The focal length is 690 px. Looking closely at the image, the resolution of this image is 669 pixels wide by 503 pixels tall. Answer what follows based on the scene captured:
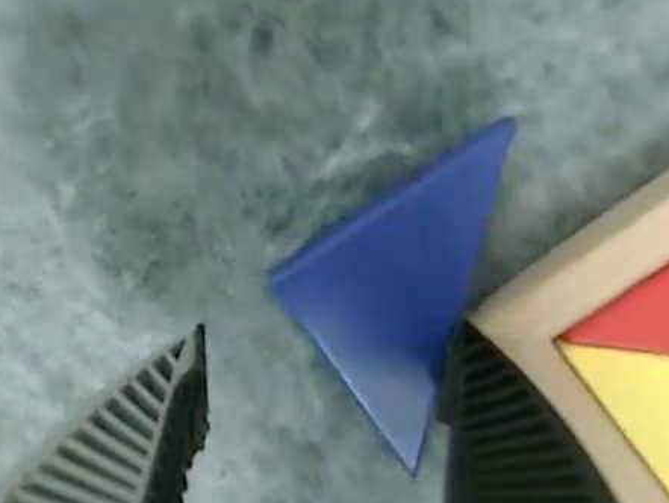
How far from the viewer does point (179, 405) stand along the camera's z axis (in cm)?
10.3

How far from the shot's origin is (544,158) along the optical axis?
0.436 ft

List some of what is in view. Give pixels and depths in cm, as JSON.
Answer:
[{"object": "wooden tray", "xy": [624, 253], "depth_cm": 12.7}, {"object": "grey counter", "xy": [28, 128], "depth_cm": 12.4}]

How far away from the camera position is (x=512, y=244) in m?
0.137

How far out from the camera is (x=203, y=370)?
0.371 ft

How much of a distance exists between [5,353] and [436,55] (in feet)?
0.338

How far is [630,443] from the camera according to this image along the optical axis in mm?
140

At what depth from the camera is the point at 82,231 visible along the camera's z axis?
131mm

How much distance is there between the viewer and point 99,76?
123mm

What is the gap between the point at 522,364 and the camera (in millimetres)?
134

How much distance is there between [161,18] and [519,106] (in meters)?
0.067

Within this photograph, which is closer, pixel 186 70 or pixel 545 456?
pixel 545 456

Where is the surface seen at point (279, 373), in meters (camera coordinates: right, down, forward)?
(-0.011, 0.025, 0.141)

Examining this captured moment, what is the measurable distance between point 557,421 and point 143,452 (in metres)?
0.058

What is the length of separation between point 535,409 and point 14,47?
0.105 m

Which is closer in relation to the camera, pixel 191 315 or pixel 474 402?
pixel 474 402

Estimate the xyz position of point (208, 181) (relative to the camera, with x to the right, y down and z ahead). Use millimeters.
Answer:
(-24, -13, 130)
